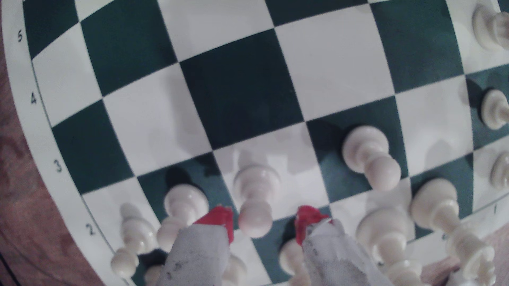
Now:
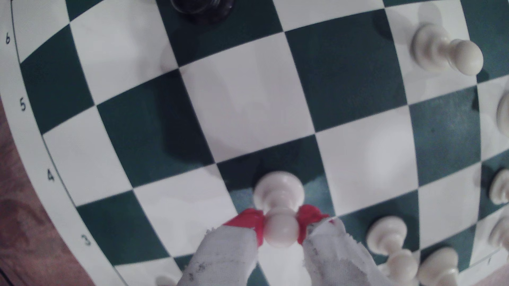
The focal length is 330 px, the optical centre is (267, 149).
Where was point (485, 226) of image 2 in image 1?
[484, 160]
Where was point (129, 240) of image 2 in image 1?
[96, 159]
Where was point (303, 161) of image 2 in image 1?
[263, 56]
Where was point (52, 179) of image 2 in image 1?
[34, 102]
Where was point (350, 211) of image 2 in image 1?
[319, 116]
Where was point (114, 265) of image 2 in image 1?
[82, 194]
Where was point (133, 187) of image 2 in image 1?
[102, 97]
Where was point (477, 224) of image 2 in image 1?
[473, 153]
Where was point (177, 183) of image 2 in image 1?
[142, 87]
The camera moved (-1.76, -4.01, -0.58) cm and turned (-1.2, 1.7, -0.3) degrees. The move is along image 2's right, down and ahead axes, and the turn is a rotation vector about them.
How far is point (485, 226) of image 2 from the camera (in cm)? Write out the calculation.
In image 1: (484, 160)
Lens distortion: too large to triangulate
Depth ≈ 13.6 cm
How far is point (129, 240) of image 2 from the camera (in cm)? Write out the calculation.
In image 1: (96, 159)
Lens distortion: too large to triangulate
Depth ≈ 13.2 cm
